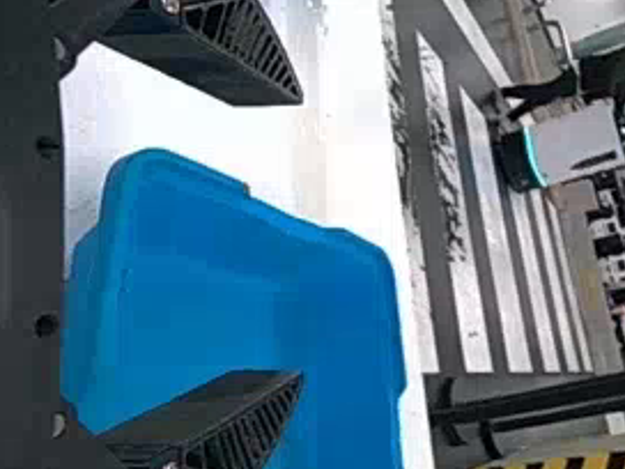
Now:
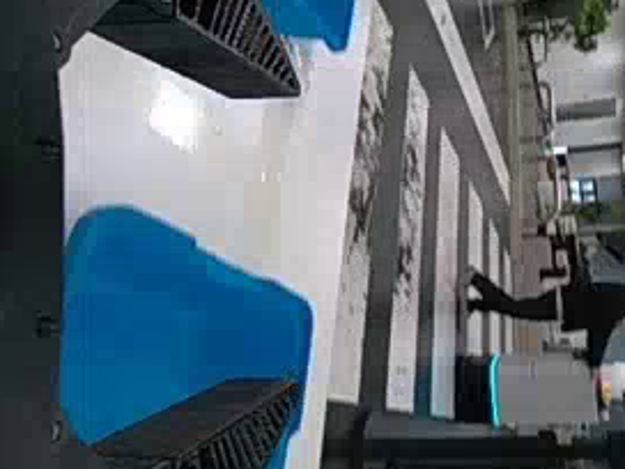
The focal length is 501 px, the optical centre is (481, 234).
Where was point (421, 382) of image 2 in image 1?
[495, 342]
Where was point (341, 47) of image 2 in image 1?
out of view
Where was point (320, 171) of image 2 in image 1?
[359, 121]
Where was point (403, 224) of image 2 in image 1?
[443, 191]
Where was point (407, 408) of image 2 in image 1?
[486, 369]
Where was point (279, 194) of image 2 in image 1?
[323, 148]
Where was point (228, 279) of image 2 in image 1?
[294, 230]
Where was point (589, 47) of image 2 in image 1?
out of view
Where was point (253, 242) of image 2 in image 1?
[309, 201]
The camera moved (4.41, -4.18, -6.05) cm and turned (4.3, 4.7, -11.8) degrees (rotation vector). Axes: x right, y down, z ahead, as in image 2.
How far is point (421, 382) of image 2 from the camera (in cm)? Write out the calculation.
In image 1: (495, 342)
Lens distortion: small
Without the rotation = (495, 342) rotated by (-4.3, -4.7, 11.8) degrees = (427, 379)
Parallax in x = 427 - 421 = 6 px, too small to triangulate
Depth by eye ~ 315.0 cm
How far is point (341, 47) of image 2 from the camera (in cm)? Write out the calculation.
In image 1: out of view, so can't triangulate
Depth by eye ~ 59.7 cm
